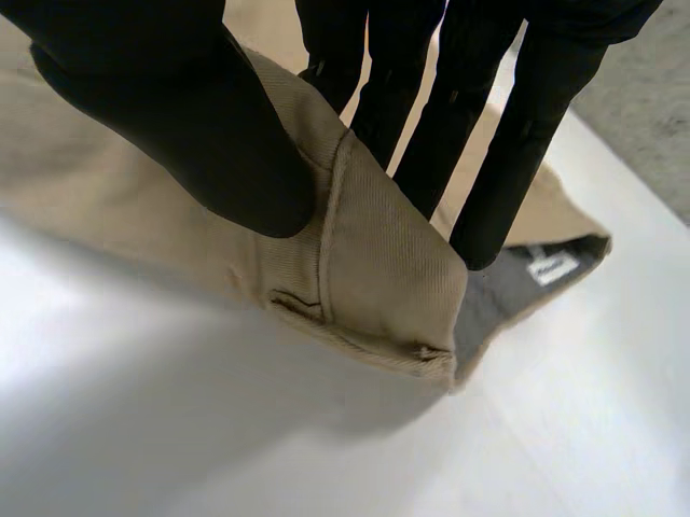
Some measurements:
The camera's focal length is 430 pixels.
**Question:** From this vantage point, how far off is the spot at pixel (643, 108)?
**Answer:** around 57.6 cm

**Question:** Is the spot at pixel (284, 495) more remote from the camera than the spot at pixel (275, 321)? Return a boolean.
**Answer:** false

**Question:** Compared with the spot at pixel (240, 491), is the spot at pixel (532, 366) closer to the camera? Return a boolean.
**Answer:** false

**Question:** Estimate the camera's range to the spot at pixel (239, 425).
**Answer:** around 15.7 cm

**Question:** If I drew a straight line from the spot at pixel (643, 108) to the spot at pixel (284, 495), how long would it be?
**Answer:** around 67.3 cm

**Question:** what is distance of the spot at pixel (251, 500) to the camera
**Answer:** around 14.4 cm

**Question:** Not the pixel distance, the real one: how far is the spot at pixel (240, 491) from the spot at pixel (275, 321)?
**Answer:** around 6.9 cm

